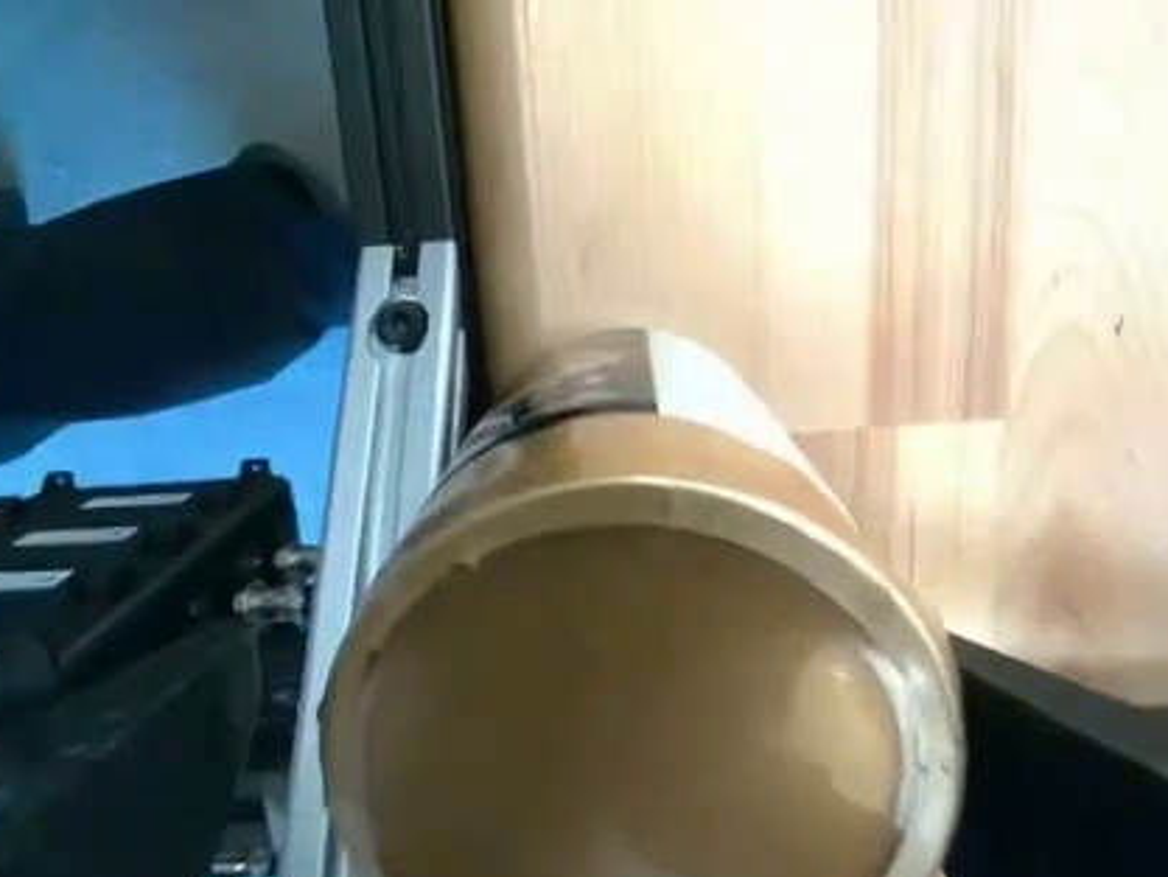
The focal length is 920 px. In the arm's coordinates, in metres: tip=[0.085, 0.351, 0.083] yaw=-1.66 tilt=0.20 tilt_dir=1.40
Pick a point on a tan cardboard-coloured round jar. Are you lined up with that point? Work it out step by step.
Tan cardboard-coloured round jar: at (637, 732)
Spot straight below the gripper: (584, 663)
Gap right in the picture ≈ 0.007 m
Gap up in the picture ≈ 0.010 m (measured in the arm's xy plane; from this camera angle, the point appears below the landing spot)
Picture right, in the arm's axes = (cos(yaw), sin(yaw)) = (cos(-1.66), sin(-1.66)) = (-0.089, -0.996)
Picture up, in the arm's axes = (-sin(yaw), cos(yaw)) = (0.996, -0.089)
Move = gap right × picture right + gap up × picture up = 0.007 × (-0.089, -0.996) + 0.010 × (0.996, -0.089) = (0.009, -0.008) m
Target = tip + move = (0.085, 0.351) + (0.009, -0.008) = (0.094, 0.343) m
Distance to move = √(0.009² + (-0.008)²) = 0.012 m
Lined up (within 0.02 m)? 0.012 < 0.02, so yes
